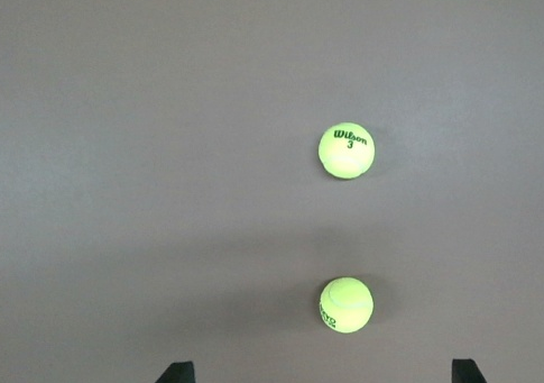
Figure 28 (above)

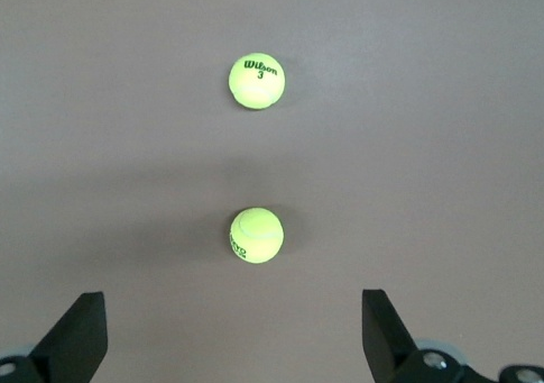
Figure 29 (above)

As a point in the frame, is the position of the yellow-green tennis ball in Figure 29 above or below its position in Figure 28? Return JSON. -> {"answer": "above"}
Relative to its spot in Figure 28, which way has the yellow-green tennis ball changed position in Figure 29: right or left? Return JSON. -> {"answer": "left"}
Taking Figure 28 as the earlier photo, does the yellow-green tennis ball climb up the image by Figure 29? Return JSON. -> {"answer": "yes"}
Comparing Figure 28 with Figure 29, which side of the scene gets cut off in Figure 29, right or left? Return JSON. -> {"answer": "left"}
